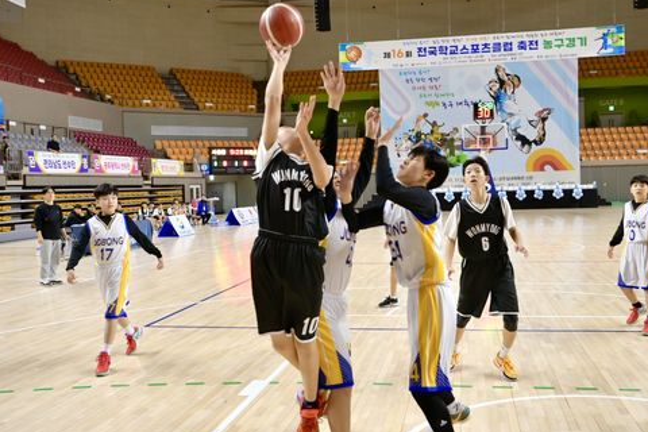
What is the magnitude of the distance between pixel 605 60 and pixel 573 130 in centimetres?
1186

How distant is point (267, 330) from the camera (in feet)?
10.0

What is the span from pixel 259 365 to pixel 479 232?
227 centimetres

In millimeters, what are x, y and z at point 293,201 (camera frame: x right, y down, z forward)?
(-143, -68, 3045)

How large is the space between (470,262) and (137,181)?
22791 millimetres

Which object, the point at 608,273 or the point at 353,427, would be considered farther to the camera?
the point at 608,273

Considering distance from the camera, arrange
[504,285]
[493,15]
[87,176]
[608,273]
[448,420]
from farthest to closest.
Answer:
[493,15] > [87,176] > [608,273] > [504,285] > [448,420]

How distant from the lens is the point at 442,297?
10.7ft

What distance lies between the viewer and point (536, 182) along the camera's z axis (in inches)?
956

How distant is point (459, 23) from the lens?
111 feet

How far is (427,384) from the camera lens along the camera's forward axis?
124 inches

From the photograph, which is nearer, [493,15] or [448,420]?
[448,420]

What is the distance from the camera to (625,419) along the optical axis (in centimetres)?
407

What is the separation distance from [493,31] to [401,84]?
11354mm

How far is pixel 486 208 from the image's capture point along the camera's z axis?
5052 millimetres

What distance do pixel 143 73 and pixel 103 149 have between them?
666 cm

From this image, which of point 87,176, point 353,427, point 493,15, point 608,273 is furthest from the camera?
point 493,15

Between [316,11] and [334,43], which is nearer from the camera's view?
[316,11]

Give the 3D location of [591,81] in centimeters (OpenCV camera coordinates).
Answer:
(1417, -710, 3311)

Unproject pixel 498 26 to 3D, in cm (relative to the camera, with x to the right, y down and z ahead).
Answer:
(937, -1016, 3365)

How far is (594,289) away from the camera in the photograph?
9022 mm

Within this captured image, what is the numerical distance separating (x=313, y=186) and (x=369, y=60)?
21.8m

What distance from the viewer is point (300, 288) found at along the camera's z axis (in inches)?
118
